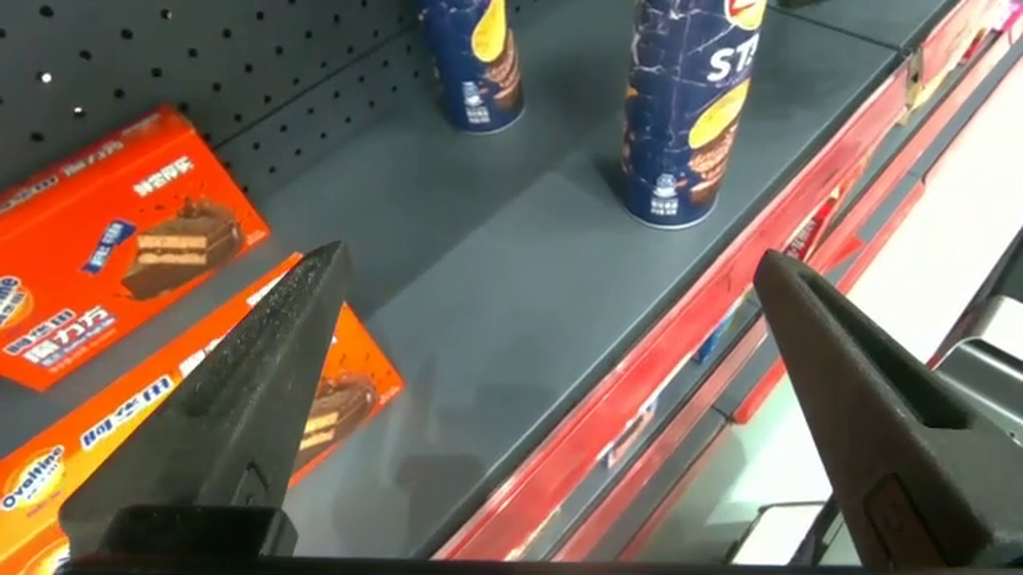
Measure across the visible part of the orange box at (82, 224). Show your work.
Actual span ≈ 10.9 cm
Edge pixels: (46, 170), (146, 319)
Span in the image = √((146 − 46)² + (319 − 170)²) = 179 px
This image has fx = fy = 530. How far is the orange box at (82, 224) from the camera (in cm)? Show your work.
Depth = focal length × actual span ÷ span in the image = 530 × 10.9 ÷ 179 = 32.3 cm
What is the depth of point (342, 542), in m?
0.27
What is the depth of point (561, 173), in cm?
39.5
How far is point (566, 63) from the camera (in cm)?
47.9
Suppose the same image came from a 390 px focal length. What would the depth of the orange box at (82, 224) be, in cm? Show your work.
Depth = focal length × actual span ÷ span in the image = 390 × 10.9 ÷ 179 = 23.7 cm
